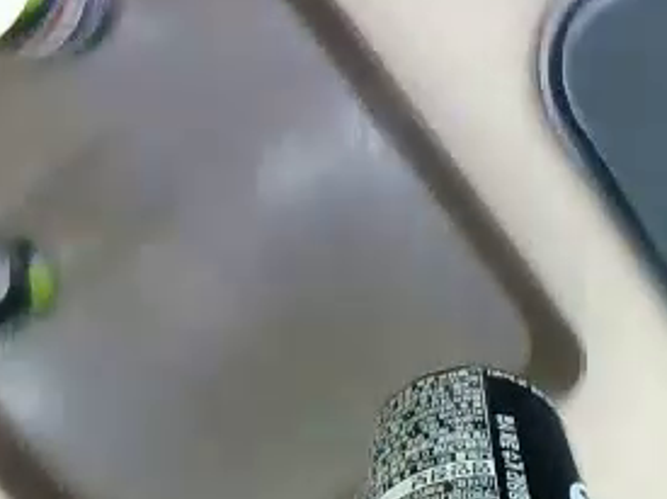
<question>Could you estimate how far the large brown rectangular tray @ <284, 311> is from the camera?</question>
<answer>approx. 42.5 centimeters</answer>
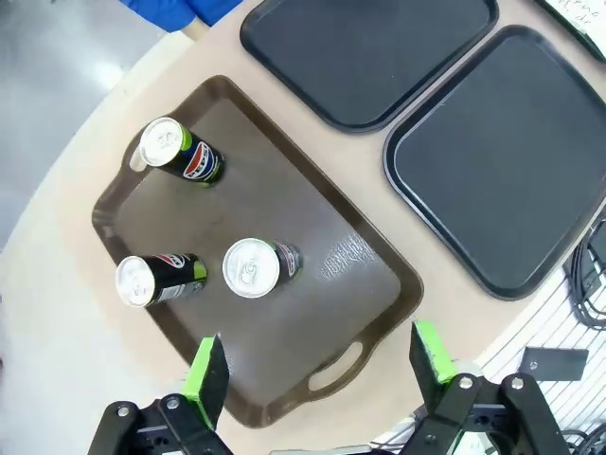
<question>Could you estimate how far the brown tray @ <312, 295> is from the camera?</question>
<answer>approx. 40.0 centimeters</answer>
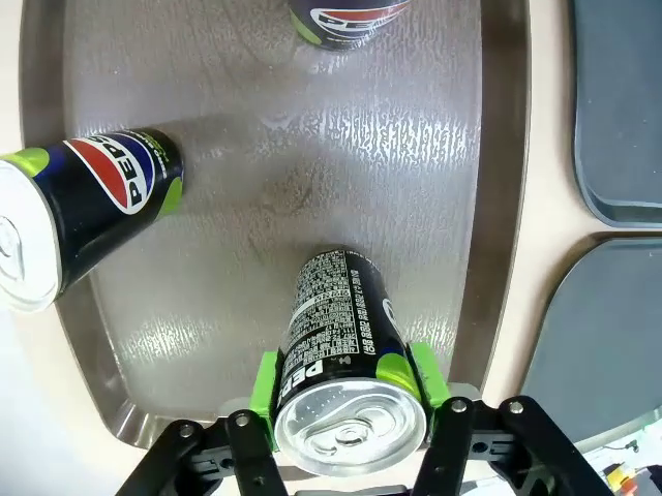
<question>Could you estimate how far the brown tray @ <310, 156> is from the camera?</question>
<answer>approx. 19.7 centimeters</answer>
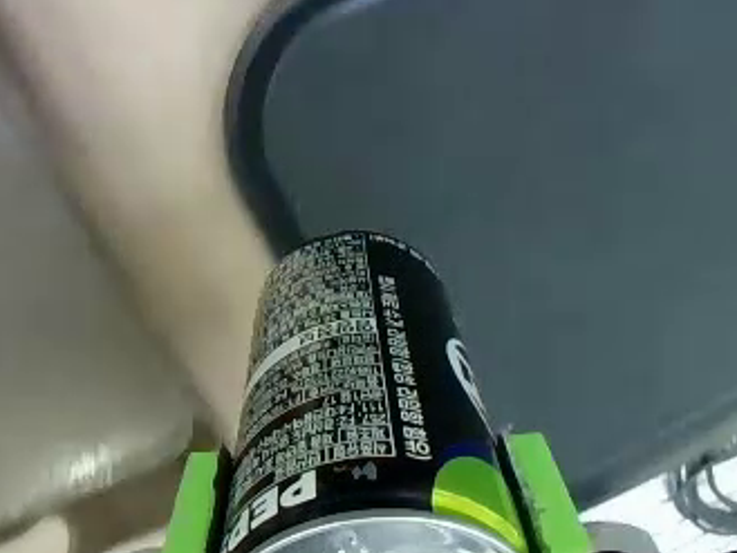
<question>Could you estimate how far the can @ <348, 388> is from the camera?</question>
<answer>approx. 13.3 centimeters</answer>
